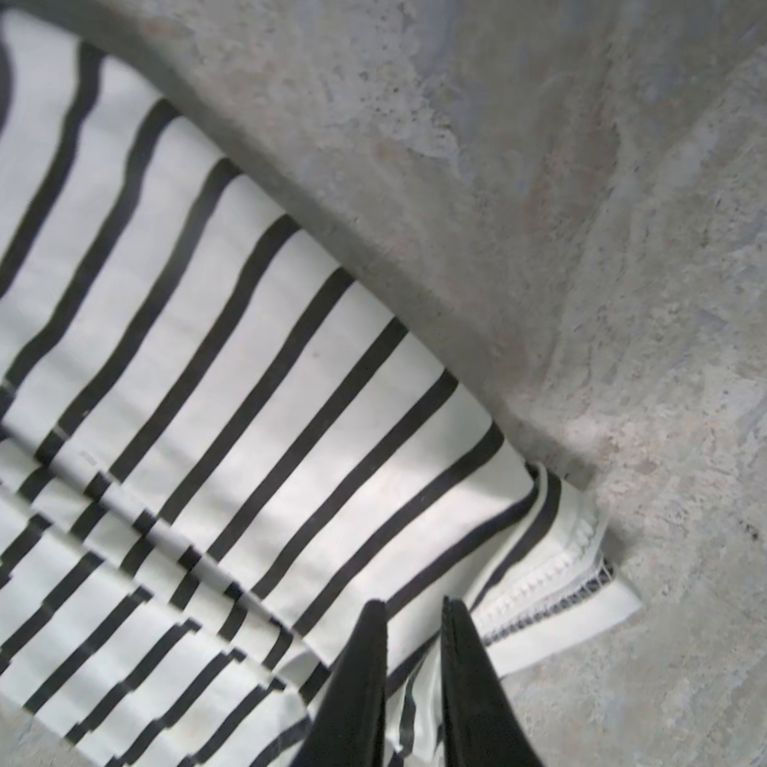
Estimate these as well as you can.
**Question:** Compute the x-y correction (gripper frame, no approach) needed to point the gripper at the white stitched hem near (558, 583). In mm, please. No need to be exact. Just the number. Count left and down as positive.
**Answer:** (-45, 20)

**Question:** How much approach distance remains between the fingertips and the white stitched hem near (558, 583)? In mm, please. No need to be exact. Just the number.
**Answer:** 26

